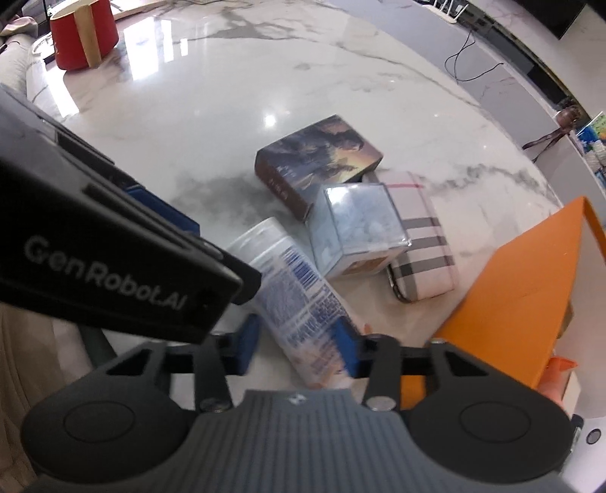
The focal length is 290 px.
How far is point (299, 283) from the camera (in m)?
0.147
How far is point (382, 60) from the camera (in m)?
0.334
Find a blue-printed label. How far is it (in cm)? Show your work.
Pixel: (295, 288)
Edges: (269, 261), (341, 371)
Size in the image = sqrt((341 - 269)^2 + (371 - 261)^2) = 131 px
Actual size: about 6.7 cm
Distance from the camera = focal length * actual size / size in the image = 290 * 6.7 / 131 = 14.8 cm
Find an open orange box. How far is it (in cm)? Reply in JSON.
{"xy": [515, 288], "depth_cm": 14.1}
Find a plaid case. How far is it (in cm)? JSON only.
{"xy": [420, 231], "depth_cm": 19.5}
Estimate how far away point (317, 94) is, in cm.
26.4
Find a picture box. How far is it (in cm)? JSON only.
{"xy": [322, 155], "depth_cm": 19.9}
